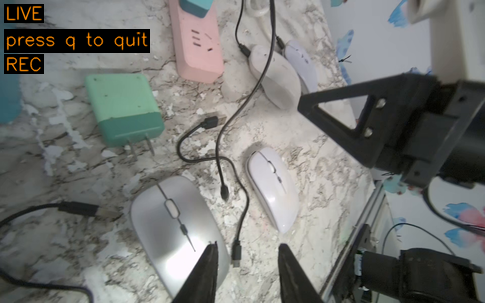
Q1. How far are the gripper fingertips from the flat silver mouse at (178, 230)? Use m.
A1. 0.070

